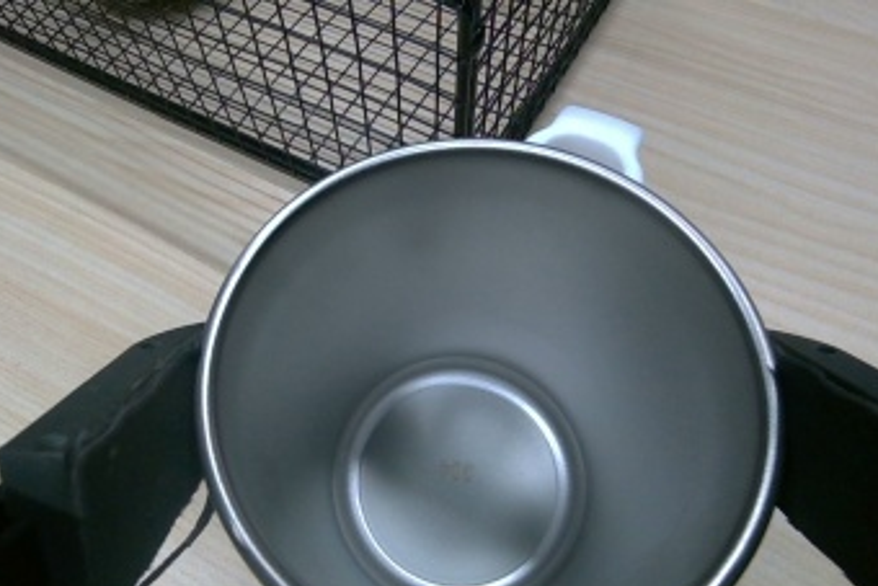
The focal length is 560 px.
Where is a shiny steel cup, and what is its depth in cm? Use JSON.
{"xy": [489, 396], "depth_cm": 12.5}
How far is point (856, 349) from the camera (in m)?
0.193
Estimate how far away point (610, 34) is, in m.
0.270
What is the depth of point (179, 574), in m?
0.165
